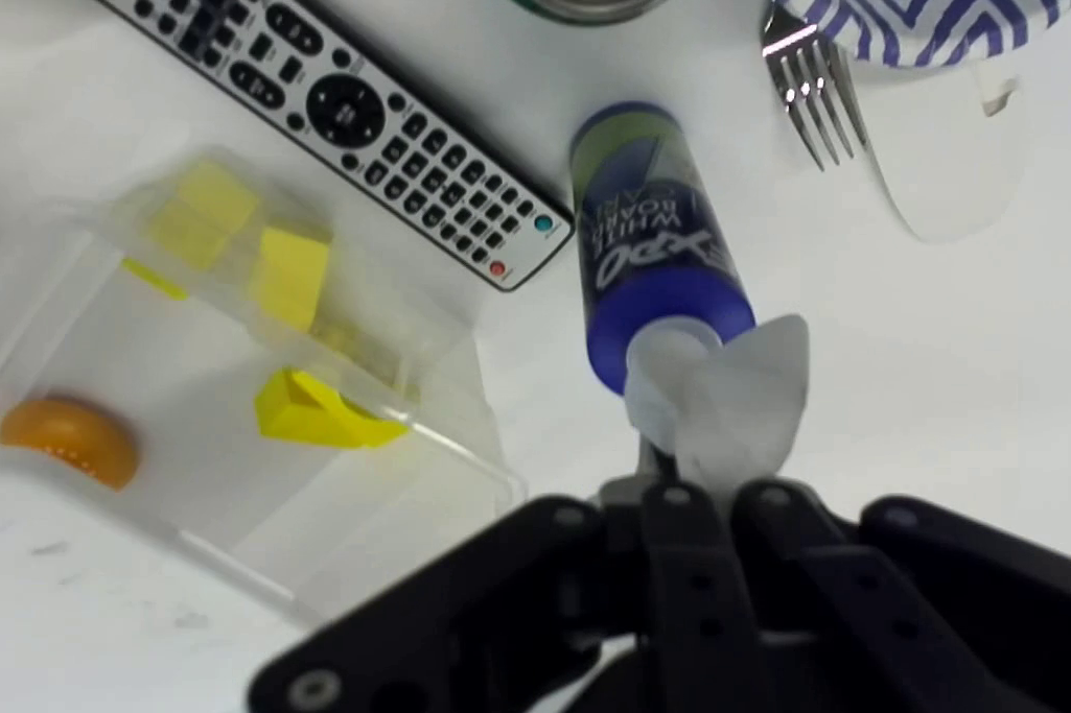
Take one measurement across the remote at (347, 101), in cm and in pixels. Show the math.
Physical size ≈ 4.8 cm
Edges: (310, 153), (381, 57)
Size in the image = √((381 - 310)² + (153 - 57)²) = 119 px
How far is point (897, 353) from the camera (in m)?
0.400
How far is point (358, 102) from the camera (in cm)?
29.5
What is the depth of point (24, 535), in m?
0.296
